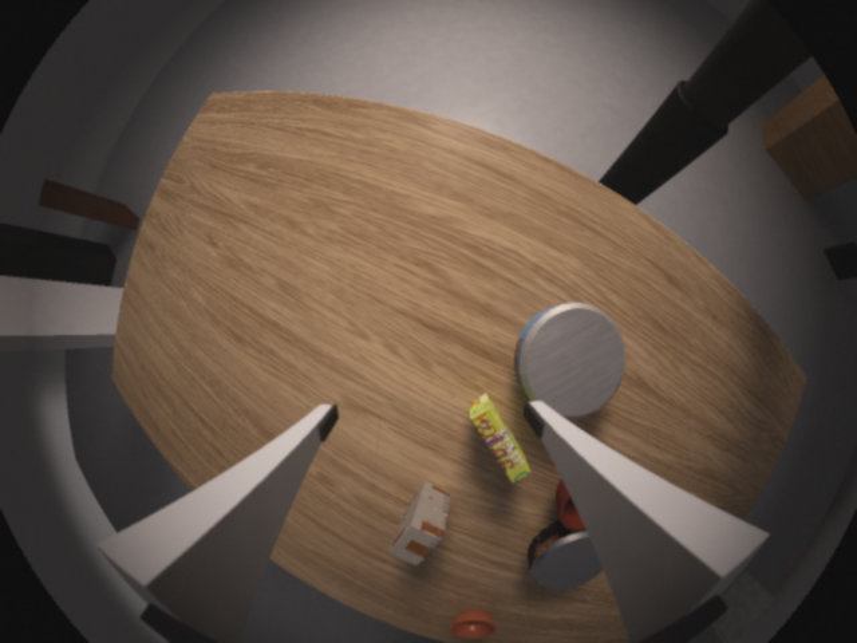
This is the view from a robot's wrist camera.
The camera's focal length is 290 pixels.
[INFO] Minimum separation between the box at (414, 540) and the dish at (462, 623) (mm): 153
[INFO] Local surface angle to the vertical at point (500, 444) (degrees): 90
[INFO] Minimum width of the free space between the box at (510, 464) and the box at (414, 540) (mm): 60
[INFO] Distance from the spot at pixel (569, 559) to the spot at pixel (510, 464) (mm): 133
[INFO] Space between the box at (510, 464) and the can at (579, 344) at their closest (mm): 26
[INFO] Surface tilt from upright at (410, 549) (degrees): 90
